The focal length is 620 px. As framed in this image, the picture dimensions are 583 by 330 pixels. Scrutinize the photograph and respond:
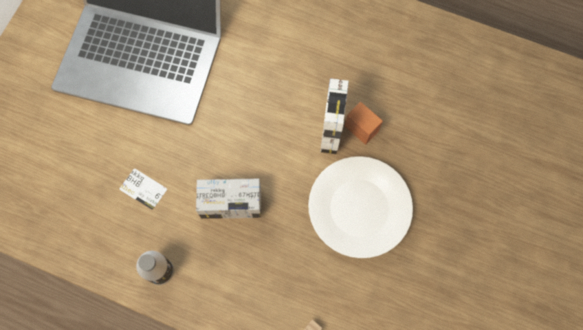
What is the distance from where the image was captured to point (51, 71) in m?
1.378

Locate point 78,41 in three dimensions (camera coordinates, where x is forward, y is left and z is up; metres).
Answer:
(1.386, 0.480, 0.278)

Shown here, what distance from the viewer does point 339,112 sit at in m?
1.151

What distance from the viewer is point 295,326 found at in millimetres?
1215

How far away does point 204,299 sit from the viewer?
123.0 cm

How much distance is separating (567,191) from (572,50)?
3.560ft

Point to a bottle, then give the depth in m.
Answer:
(155, 268), 1.138 m

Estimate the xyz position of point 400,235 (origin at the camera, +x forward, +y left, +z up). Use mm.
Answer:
(1249, -221, -143)

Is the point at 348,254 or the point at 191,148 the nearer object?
the point at 348,254

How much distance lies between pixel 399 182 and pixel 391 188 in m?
0.022

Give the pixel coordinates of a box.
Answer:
(229, 199)

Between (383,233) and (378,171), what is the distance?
13.1 cm

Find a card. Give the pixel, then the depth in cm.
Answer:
(143, 189), 129.6 cm

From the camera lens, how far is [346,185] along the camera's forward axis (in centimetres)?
129.7

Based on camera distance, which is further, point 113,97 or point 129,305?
point 113,97

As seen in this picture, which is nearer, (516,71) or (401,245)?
(401,245)

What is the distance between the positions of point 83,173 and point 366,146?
60.6 centimetres

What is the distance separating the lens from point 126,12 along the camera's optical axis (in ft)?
4.581

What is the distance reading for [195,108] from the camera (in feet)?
4.393

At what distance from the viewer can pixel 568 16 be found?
7.305ft
